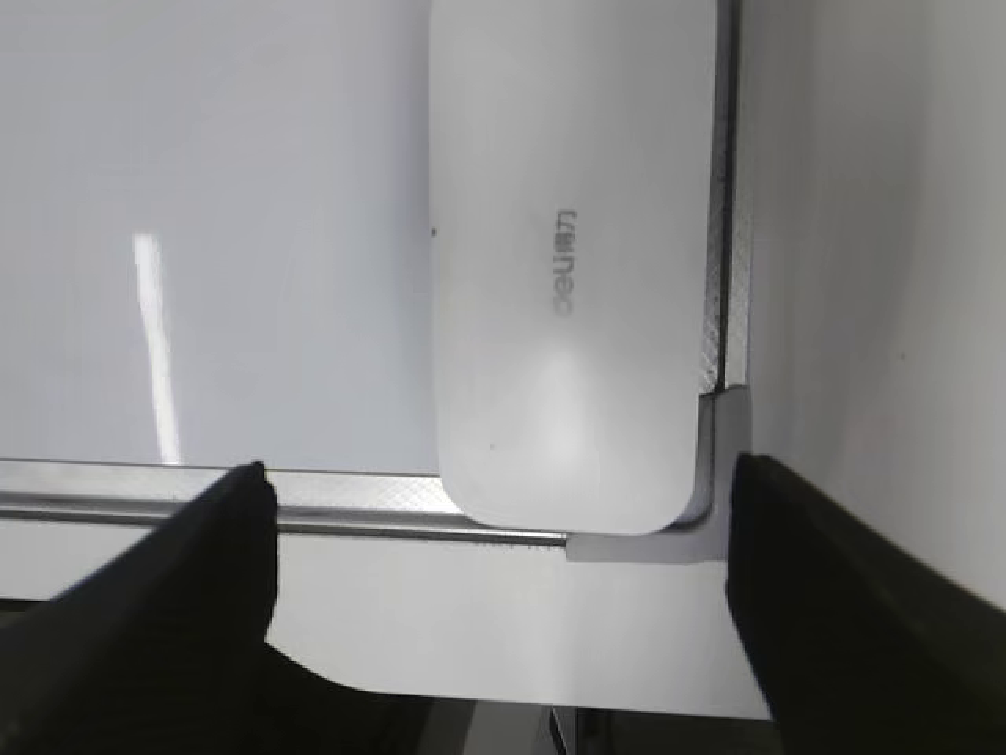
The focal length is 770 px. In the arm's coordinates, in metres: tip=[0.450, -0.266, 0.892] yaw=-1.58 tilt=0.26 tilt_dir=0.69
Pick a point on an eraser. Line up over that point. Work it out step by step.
Eraser: at (566, 268)
Spot straight below the gripper: (538, 395)
Error right in the picture ≈ 0.006 m
Error up in the picture ≈ 0.030 m
Picture right, in the arm's axes = (cos(yaw), sin(yaw)) = (cos(-1.58), sin(-1.58)) = (-0.009, -1.000)
Picture up, in the arm's axes = (-sin(yaw), cos(yaw)) = (1.000, -0.009)
Move = error right * picture right + error up * picture up = 0.006 * (-0.009, -1.000) + 0.030 * (1.000, -0.009) = (0.030, -0.006) m
New position = tip + move = (0.450, -0.266) + (0.030, -0.006) = (0.480, -0.272) m
Length of the move = sqrt(0.030^2 + (-0.006)^2) = 0.031 m
Lined up to begin with (within 0.02 m)? 0.031 >= 0.02, so no
